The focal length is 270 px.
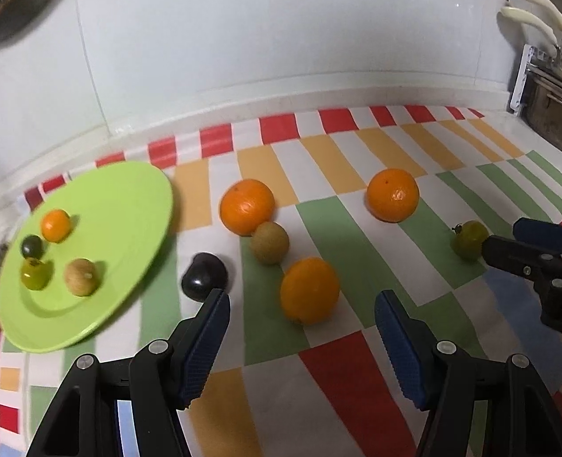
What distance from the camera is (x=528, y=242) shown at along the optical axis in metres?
0.126

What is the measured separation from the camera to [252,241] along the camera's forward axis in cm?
17.2

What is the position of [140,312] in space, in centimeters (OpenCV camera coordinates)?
(-9.5, 5.6, 15.8)

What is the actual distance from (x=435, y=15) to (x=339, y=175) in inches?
12.07

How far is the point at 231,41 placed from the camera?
0.802 ft

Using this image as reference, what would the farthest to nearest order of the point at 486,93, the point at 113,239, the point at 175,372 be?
the point at 486,93 > the point at 113,239 > the point at 175,372

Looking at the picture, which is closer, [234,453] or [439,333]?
[234,453]

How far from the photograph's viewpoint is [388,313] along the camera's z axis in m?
0.094

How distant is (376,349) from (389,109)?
31.4cm

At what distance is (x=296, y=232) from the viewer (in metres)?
0.198

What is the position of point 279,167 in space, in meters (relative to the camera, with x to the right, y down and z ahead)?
(-0.002, -0.058, 0.259)

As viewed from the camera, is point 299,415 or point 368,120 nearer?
point 299,415

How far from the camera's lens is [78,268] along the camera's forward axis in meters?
0.154

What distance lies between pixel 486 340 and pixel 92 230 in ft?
1.059

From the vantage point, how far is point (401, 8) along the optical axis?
24.5cm

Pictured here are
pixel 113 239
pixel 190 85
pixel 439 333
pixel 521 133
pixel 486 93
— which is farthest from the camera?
pixel 486 93

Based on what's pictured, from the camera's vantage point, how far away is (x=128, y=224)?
209mm

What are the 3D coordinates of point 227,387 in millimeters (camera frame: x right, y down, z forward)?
(-30, 83, 124)

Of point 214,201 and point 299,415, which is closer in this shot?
point 299,415

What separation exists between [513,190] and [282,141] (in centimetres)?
27.0

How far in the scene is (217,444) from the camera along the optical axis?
0.332 ft

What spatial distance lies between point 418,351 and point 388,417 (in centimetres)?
6.7

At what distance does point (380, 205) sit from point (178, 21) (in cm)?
27.1
